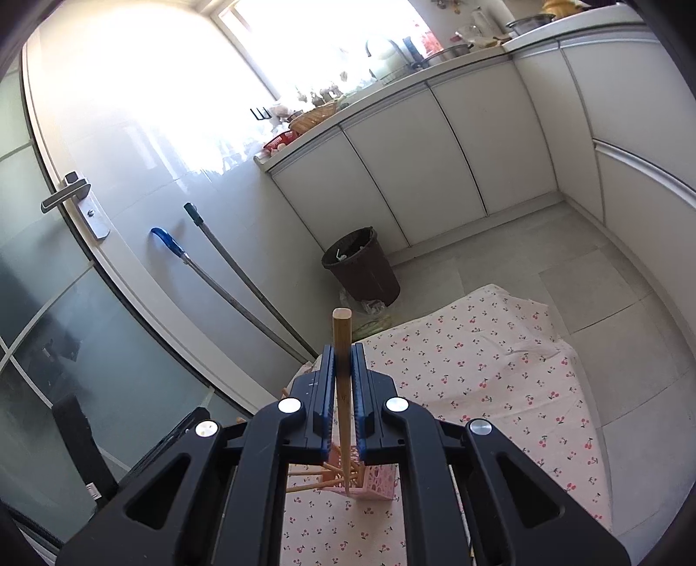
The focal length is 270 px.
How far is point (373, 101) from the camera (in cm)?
85.4
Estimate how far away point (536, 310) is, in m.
0.446
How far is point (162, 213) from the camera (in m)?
0.605
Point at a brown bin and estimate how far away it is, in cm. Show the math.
Location: (366, 274)
Endpoints: (339, 281), (387, 261)
Apparent size = √((387 - 339)² + (281 - 261)²) = 52 px
Actual size ≈ 21.0 cm
Depth = focal length · actual size / apparent size = 270 · 21.0 / 52 = 109.0 cm
